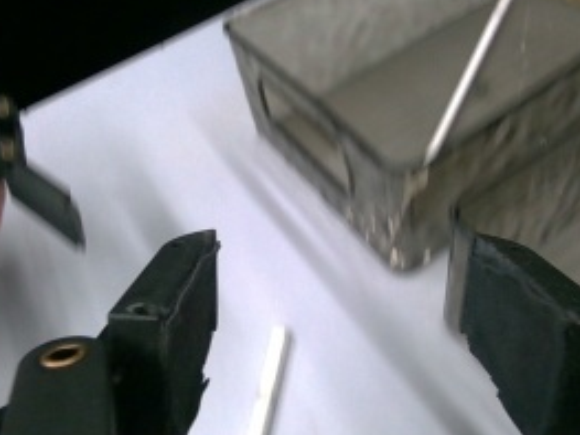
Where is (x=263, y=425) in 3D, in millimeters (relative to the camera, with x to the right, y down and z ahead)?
(-11, 89, 203)

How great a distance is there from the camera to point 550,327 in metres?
0.07

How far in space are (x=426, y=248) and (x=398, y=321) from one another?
0.04 m

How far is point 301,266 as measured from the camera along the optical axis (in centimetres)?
25.0

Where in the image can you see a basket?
(400, 107)

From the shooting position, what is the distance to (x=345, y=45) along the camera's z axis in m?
0.32

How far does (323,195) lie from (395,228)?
0.07 m

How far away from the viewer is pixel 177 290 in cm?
7.5

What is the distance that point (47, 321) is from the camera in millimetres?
261

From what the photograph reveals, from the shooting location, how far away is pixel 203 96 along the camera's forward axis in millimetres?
362

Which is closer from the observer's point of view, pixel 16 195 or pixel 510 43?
pixel 16 195

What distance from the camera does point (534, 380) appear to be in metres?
0.07

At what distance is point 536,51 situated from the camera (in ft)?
1.05

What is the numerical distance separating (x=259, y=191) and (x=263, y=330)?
0.300 feet

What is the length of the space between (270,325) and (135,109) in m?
0.22

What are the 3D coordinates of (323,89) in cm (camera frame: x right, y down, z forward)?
(2.3, -8.8, 33.3)

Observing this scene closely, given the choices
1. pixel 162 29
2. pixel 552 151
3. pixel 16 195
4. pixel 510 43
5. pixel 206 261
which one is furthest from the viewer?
pixel 162 29

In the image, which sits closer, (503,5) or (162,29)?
(503,5)
